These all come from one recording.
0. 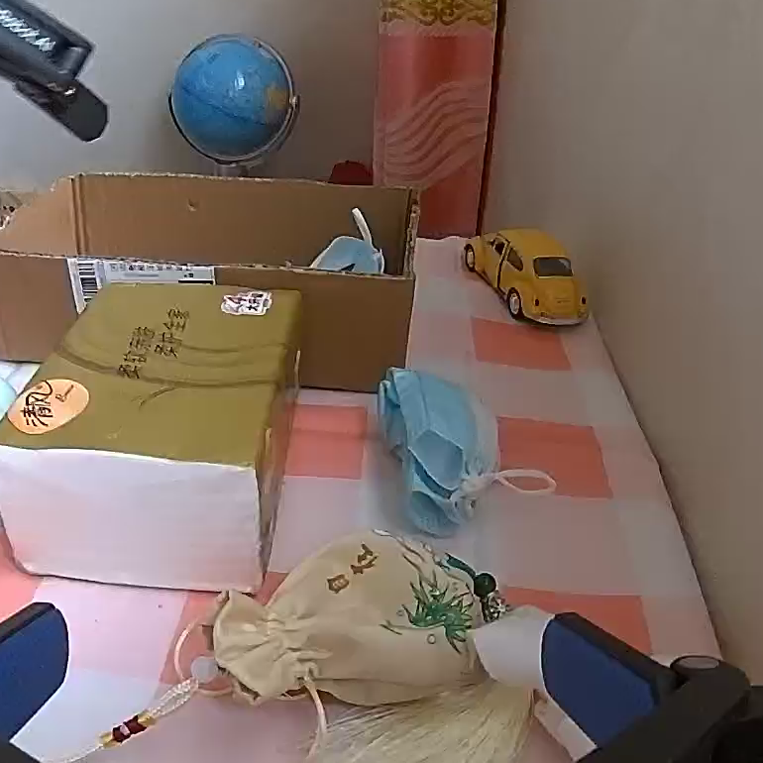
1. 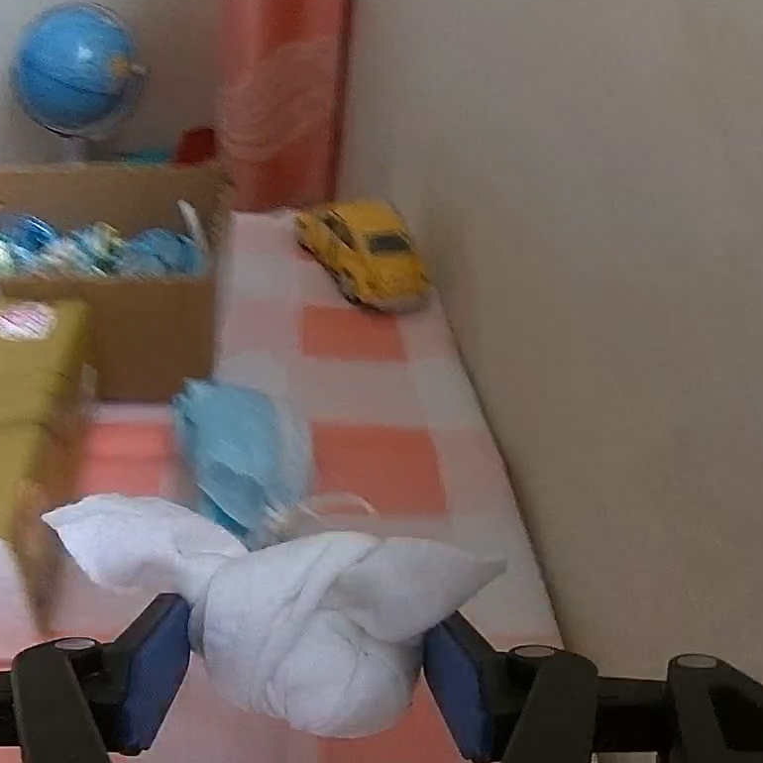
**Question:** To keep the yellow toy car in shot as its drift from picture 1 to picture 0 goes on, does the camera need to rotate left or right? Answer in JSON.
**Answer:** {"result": "right"}

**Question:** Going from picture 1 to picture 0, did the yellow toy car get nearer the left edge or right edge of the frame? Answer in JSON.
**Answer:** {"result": "right edge"}

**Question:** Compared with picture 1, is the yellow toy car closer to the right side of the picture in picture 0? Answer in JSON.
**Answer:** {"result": "yes"}

